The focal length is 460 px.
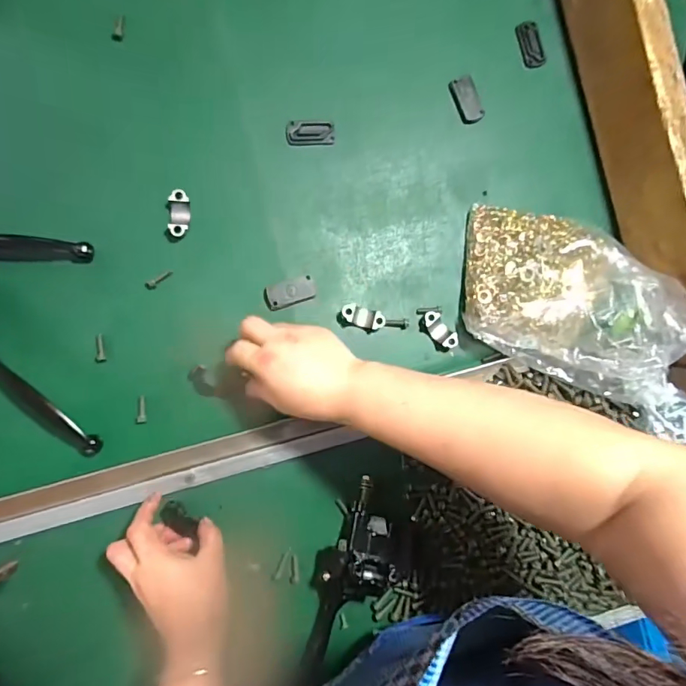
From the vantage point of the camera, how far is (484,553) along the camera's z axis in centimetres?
47.2

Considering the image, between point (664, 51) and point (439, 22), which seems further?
point (439, 22)

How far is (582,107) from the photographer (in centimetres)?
49.7

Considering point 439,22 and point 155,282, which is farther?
point 439,22

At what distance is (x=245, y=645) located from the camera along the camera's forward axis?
16.87 inches

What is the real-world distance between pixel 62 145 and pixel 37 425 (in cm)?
27.1

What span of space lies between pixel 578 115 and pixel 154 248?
18.52 inches

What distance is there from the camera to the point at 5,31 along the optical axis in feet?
1.46

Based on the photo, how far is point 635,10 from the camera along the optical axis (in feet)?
1.36

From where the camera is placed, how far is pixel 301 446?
0.45 m

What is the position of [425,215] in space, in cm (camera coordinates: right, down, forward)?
(8.7, -13.4, 48.2)

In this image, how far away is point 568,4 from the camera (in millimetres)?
485

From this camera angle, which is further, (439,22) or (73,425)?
(439,22)

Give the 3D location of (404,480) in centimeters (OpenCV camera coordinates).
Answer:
(6.3, 14.0, 46.7)

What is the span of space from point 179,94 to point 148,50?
5.5 centimetres

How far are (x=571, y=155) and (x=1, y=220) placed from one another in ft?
1.90

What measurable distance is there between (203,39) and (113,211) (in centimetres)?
20.4

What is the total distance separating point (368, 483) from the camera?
1.502ft

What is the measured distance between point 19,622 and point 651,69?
0.78 meters

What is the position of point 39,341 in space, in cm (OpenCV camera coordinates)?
(-28.3, -0.2, 42.7)

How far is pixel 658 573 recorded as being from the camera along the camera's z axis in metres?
0.22
